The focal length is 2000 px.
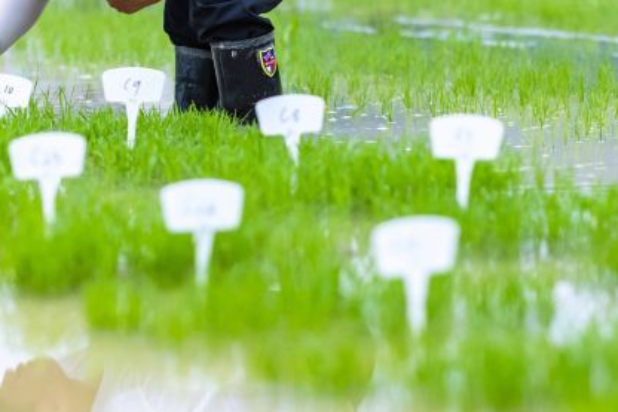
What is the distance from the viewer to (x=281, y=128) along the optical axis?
4.24 m

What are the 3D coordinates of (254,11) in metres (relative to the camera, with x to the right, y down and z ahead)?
(-0.13, -0.46, 4.77)

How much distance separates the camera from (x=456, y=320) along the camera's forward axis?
3.28m

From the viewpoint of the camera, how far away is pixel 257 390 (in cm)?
305

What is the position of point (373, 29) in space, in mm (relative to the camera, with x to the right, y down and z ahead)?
(252, -689, 7774)

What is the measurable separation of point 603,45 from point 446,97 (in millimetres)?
1442

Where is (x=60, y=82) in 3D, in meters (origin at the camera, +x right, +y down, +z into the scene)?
(-0.80, -0.40, 6.43)

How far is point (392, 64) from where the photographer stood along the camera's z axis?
21.2ft

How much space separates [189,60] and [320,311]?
76.2 inches

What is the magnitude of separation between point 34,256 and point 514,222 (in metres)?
0.92

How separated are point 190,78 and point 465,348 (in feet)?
7.40

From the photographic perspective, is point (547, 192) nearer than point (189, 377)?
No

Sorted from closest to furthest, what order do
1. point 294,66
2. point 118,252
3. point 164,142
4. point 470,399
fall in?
1. point 470,399
2. point 118,252
3. point 164,142
4. point 294,66

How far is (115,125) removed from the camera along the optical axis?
16.1 ft

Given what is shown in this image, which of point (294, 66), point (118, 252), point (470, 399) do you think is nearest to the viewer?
point (470, 399)

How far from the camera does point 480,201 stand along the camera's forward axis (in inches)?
159

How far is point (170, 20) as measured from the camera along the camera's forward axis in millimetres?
5052

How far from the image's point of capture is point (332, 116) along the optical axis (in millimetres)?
5538

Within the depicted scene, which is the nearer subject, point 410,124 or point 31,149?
point 31,149

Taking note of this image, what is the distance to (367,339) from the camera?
321 cm

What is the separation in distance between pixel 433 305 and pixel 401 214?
69 centimetres

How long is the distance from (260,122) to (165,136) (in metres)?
0.48
